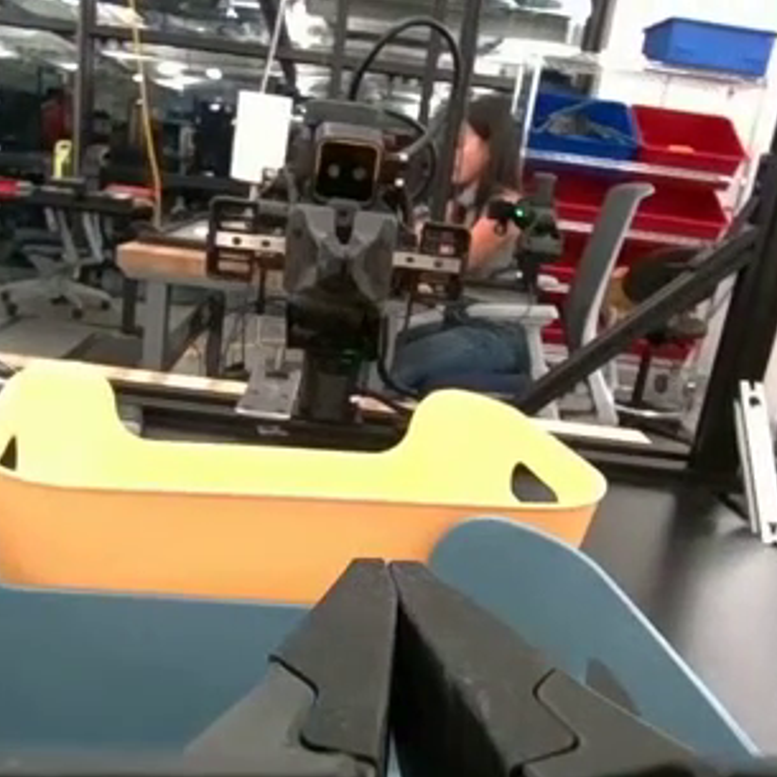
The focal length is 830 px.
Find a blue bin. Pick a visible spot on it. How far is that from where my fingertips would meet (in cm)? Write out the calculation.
Where the fingertips would meet: pixel (389, 603), depth: about 11.0 cm
Blue bin: pixel (699, 44), depth: about 329.7 cm
Forward = object depth - fingertip depth = 329.7 - 11.0 = 318.7 cm
Right of the fingertips: about 154.8 cm
Down from the fingertips: about -169.3 cm
Distance = sqrt(forward^2 + right^2 + down^2) = sqrt(318.7^2 + 154.8^2 + (-169.3)^2) = 392.7 cm
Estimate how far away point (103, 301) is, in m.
4.22
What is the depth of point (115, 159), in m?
3.61
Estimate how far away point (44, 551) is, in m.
0.33
